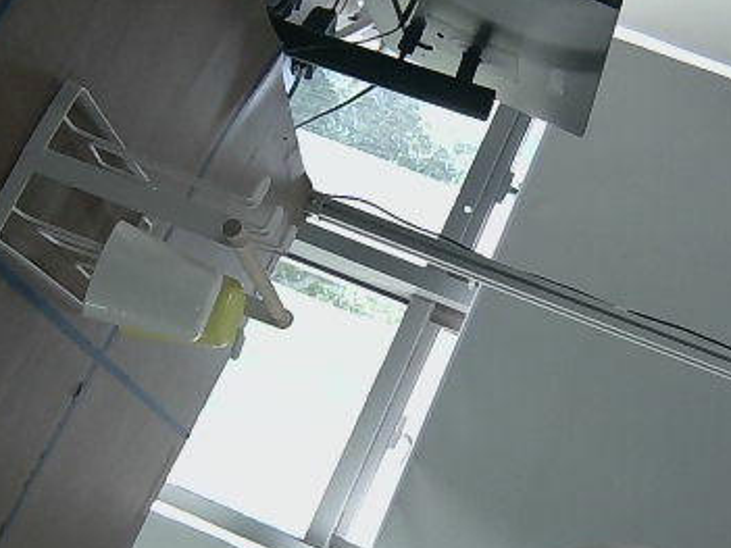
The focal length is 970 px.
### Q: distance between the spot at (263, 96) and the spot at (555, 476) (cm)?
around 165.7 cm

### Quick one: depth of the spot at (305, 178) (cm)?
around 139.0 cm

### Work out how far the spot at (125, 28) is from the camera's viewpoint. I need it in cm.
around 79.0 cm

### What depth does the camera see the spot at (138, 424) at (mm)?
around 1135 mm

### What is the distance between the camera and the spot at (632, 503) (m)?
around 2.444 m

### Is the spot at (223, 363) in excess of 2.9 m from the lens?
no

